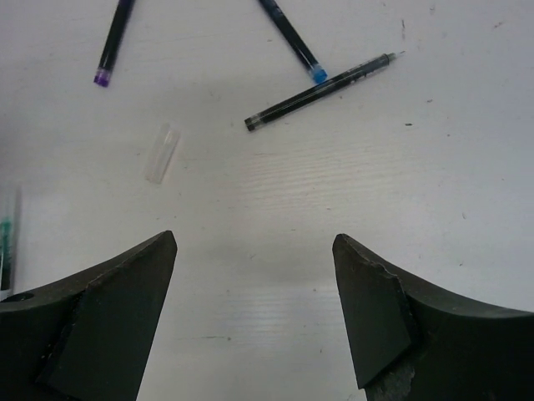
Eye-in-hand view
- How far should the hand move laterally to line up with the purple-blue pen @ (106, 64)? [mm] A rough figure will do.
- left by 120 mm
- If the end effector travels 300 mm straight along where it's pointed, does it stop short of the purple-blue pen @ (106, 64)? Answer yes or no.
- no
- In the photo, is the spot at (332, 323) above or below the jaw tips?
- below
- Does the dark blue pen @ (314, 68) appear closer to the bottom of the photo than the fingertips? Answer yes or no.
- no
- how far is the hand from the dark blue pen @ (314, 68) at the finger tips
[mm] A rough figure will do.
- 147 mm
